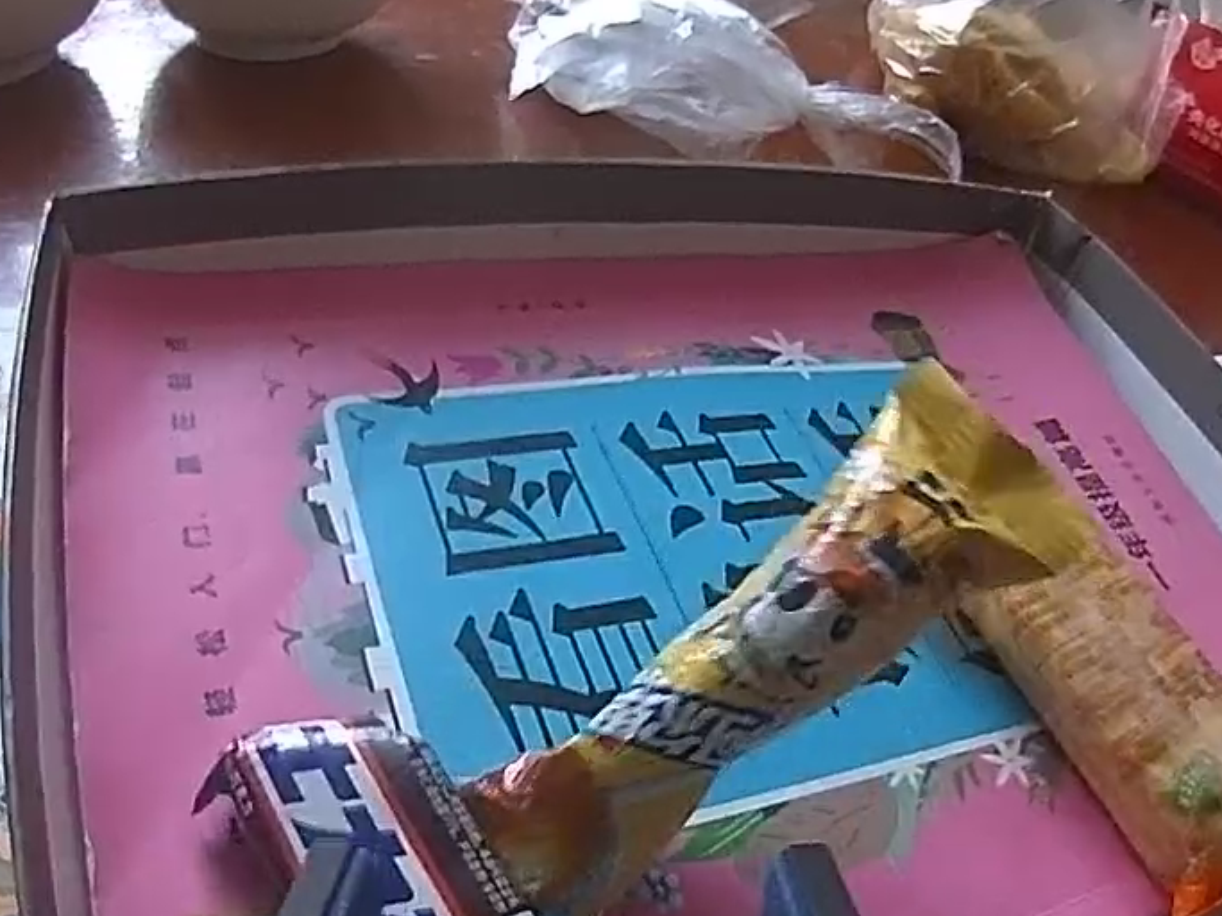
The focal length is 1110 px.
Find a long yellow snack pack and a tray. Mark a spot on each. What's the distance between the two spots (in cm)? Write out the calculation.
Long yellow snack pack: pixel (936, 503), depth ≈ 15.2 cm
Tray: pixel (458, 213), depth ≈ 27.3 cm
Gap across the image ≈ 11.8 cm
Depth gap = 27.3 − 15.2 = 12.1 cm
Total distance = √(gap across the image² + depth gap²) = √(11.8² + 12.1²) = 16.9 cm
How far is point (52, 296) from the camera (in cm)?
22.2
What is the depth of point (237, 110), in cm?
35.7
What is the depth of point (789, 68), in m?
0.344
